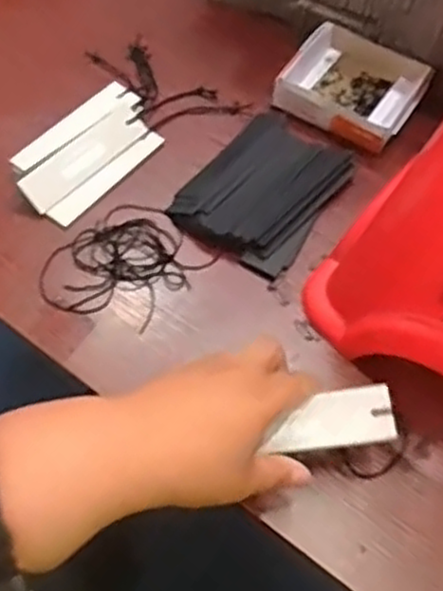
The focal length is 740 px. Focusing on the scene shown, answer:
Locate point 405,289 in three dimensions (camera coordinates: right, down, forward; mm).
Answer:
(117, -5, 498)

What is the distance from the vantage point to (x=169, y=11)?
2.553 ft

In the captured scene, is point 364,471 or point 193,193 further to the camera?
point 193,193

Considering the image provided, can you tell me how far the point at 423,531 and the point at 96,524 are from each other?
0.221 meters

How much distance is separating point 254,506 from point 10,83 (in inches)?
17.33

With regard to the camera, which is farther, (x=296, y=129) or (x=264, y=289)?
(x=296, y=129)

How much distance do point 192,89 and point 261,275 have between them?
0.739 ft

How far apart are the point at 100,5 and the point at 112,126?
0.676 feet

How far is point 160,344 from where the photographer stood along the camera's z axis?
538 millimetres

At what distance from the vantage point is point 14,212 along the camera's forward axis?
584mm

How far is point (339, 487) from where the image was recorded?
0.493 metres

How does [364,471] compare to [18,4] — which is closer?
[364,471]

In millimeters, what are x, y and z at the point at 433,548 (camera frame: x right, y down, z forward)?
(128, 155, 483)

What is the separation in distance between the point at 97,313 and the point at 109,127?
0.179 meters

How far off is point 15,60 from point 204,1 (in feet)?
0.776

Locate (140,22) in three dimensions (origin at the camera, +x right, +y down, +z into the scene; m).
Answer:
(-0.085, -0.284, 0.752)

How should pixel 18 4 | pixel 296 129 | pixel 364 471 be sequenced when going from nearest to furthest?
1. pixel 364 471
2. pixel 296 129
3. pixel 18 4

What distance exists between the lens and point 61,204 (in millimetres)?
587

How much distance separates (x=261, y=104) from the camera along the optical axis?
2.254 ft

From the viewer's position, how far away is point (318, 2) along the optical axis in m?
0.722

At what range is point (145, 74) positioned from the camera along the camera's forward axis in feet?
2.303

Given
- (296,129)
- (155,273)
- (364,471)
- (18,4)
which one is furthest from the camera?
(18,4)

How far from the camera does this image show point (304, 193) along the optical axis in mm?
605
